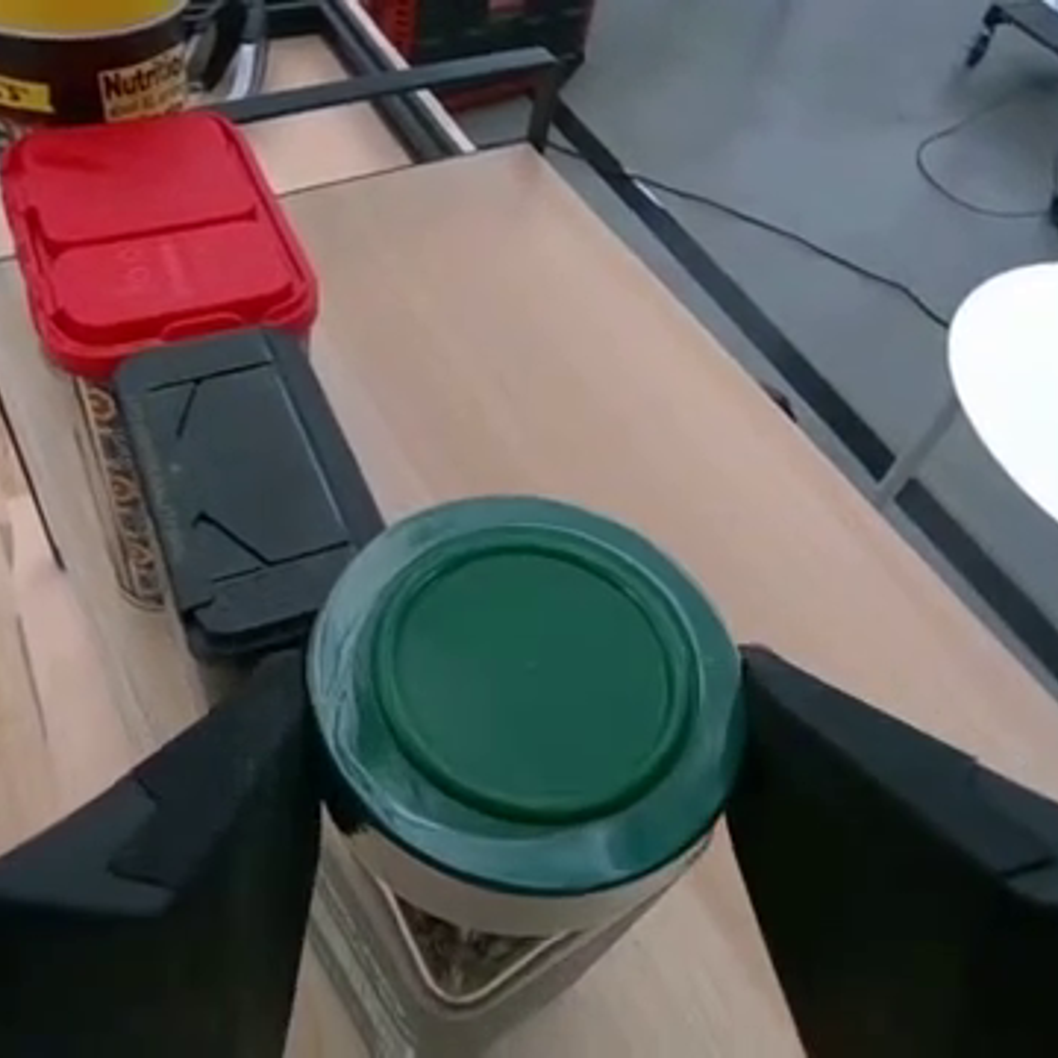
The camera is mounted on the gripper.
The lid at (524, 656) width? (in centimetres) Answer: 4.2 cm wide.
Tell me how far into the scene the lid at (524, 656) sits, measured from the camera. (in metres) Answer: The lid at (524, 656) sits about 0.095 m away.
